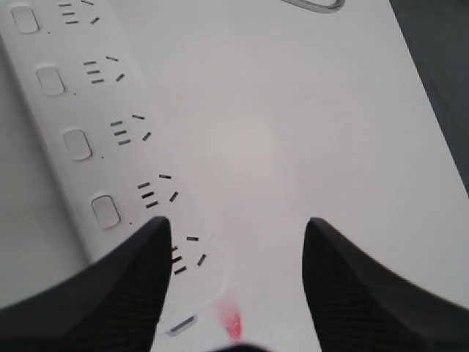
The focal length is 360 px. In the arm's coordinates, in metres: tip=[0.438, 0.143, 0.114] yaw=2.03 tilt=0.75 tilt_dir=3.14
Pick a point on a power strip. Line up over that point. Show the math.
Power strip: pixel (101, 131)
Going straight down, the gripper lands at: (153, 266)
Offset right in the image ≈ -0.044 m
Offset up in the image ≈ 0.078 m
Image right, in the arm's axes = (cos(yaw), sin(yaw)) = (cos(2.03), sin(2.03)) = (-0.443, 0.896)
Image up, in the arm's axes = (-sin(yaw), cos(yaw)) = (-0.896, -0.443)
Move = offset right · image right + offset up · image up = -0.044 · (-0.443, 0.896) + 0.078 · (-0.896, -0.443) = (-0.050, -0.074) m
New position = tip + move = (0.438, 0.143) + (-0.050, -0.074) = (0.388, 0.069) m
Length of the move = √((-0.050)² + (-0.074)²) = 0.089 m
Lined up before the move (within 0.02 m)? 0.089 ≥ 0.02, so no
